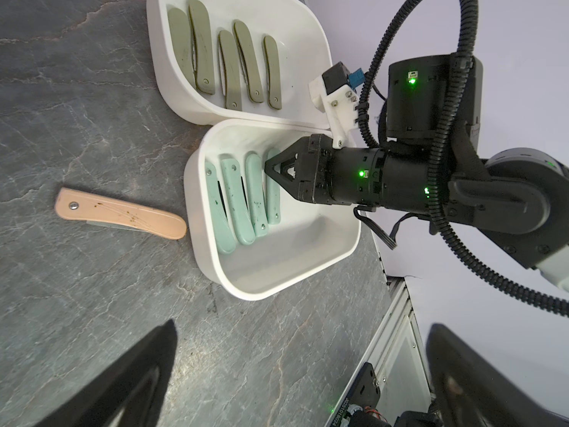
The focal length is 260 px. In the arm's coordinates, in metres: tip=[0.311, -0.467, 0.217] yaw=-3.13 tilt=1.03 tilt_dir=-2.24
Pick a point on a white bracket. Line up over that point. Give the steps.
White bracket: pixel (337, 108)
Going straight down, the gripper lands at: (133, 299)
Error right in the picture ≈ 0.109 m
Error up in the picture ≈ 0.161 m
Picture right, in the arm's axes = (cos(yaw), sin(yaw)) = (cos(-3.13), sin(-3.13)) = (-1.000, -0.012)
Picture up, in the arm's axes = (-sin(yaw), cos(yaw)) = (0.012, -1.000)
Move = error right * picture right + error up * picture up = 0.109 * (-1.000, -0.012) + 0.161 * (0.012, -1.000) = (-0.107, -0.162) m
Goal = tip + move = (0.311, -0.467) + (-0.107, -0.162) = (0.204, -0.629) m
Distance to move = sqrt((-0.107)^2 + (-0.162)^2) = 0.194 m
Lined up before the move (within 0.02 m)? 0.194 >= 0.02, so no
